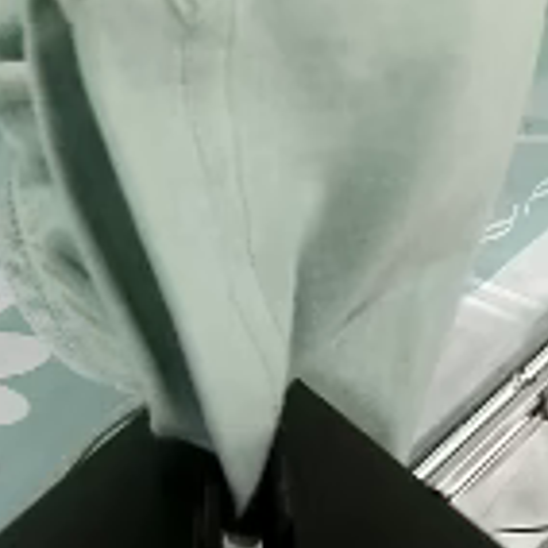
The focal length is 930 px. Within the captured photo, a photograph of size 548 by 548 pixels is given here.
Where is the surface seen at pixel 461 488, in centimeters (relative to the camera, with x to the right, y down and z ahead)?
(8.0, 9.2, 40.0)

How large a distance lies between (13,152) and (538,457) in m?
0.306

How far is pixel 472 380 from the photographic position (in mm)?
404

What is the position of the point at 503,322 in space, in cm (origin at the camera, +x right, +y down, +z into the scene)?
(9.9, 2.1, 40.5)

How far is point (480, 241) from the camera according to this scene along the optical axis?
1.246ft

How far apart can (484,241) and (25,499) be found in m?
0.207

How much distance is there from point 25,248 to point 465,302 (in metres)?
0.196

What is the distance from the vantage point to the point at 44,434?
0.923 ft

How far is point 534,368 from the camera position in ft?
1.393

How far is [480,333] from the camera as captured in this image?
15.64 inches

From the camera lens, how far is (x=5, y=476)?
0.277 meters

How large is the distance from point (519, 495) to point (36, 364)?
0.890 ft

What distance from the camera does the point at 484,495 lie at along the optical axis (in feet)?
1.389

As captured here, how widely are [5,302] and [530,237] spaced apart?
232 millimetres

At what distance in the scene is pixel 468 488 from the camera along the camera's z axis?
0.403 m

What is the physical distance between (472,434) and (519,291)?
0.065 m

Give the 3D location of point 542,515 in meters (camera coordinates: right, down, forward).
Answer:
(0.134, 0.121, 0.469)

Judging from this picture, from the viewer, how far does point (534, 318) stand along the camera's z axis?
1.369ft
